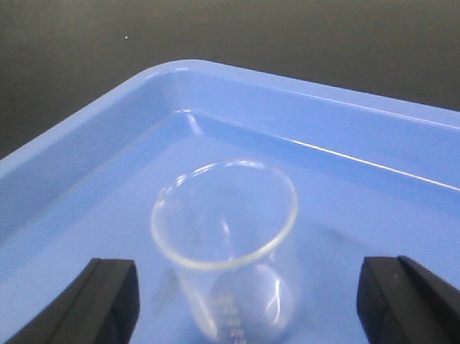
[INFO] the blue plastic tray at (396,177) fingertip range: 0.124 m.
